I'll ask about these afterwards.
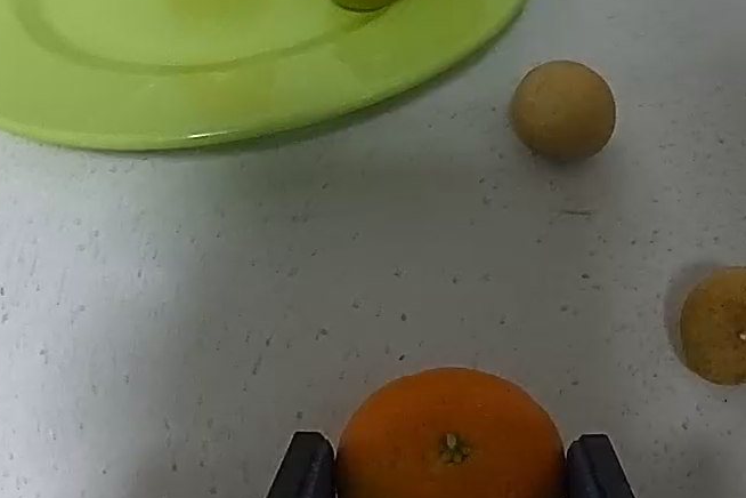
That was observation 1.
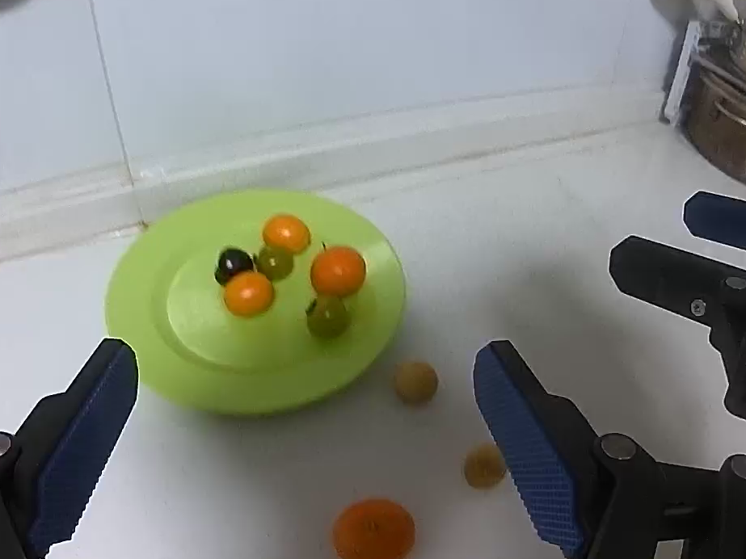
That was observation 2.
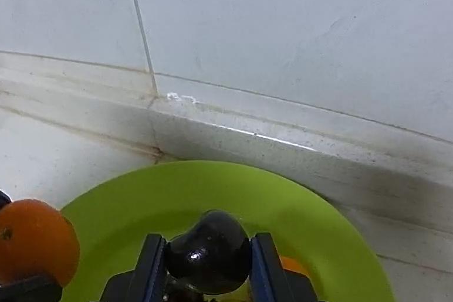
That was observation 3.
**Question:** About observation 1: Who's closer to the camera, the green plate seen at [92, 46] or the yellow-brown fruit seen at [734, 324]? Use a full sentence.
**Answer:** Between the green plate seen at [92, 46] and the yellow-brown fruit seen at [734, 324], the one that comes first in depth is the yellow-brown fruit.

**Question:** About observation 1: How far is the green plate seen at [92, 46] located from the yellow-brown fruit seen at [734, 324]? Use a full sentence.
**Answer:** The Euclidean distance from the green plate seen at [92, 46] to the yellow-brown fruit seen at [734, 324] measures 19.2 cm.

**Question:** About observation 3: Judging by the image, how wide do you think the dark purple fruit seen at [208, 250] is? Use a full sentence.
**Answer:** To grasp the dark purple fruit seen at [208, 250], the gripper must open about 2.7 cm.

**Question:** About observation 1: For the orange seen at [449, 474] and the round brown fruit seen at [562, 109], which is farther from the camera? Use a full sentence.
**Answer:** Of the pair the orange seen at [449, 474] and the round brown fruit seen at [562, 109], the one farther out is the round brown fruit.

